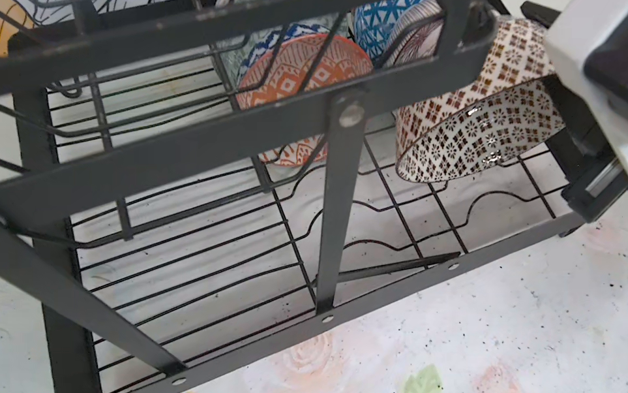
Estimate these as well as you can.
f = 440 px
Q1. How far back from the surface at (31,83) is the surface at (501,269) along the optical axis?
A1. 26.7 cm

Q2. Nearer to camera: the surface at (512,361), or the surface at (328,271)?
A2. The surface at (328,271)

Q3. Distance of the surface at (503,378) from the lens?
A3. 31.8 cm

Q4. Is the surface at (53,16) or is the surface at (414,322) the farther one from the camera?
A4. The surface at (53,16)

